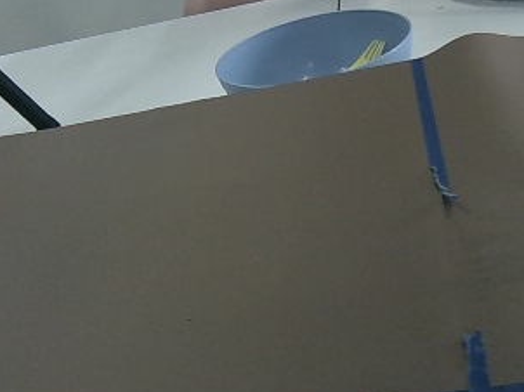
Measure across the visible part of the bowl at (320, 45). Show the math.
Actual size ≈ 19.6 cm
Edges: (218, 66), (410, 27)
Apparent size = √((410 - 218)² + (66 - 27)²) = 196 px
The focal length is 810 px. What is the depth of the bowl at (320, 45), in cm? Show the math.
Depth = focal length × actual size / apparent size = 810 × 19.6 / 196 = 81.0 cm
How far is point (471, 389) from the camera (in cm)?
35.2
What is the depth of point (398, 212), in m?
0.492
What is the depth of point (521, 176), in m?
0.493
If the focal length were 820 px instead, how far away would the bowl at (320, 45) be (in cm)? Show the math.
Depth = focal length × actual size / apparent size = 820 × 19.6 / 196 = 82.0 cm
